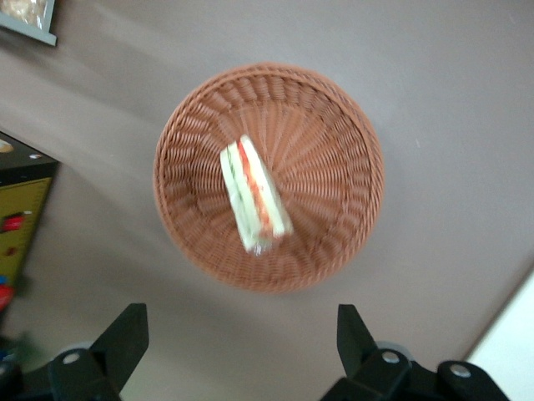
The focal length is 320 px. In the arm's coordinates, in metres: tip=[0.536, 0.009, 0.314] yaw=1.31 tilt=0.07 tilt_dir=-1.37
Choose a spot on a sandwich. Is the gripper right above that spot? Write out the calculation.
Sandwich: at (254, 196)
Where the gripper would land: (268, 217)
Offset right in the image: about -0.017 m
Offset up in the image: about 0.019 m
Image right, in the arm's axes = (cos(yaw), sin(yaw)) = (cos(1.31), sin(1.31)) = (0.258, 0.966)
Image up, in the arm's axes = (-sin(yaw), cos(yaw)) = (-0.966, 0.258)
Move = offset right * image right + offset up * image up = -0.017 * (0.258, 0.966) + 0.019 * (-0.966, 0.258) = (-0.023, -0.012) m
New position = tip + move = (0.536, 0.009) + (-0.023, -0.012) = (0.513, -0.003) m
Distance to move = sqrt((-0.023)^2 + (-0.012)^2) = 0.026 m
Lined up (within 0.02 m)? 0.026 >= 0.02, so no
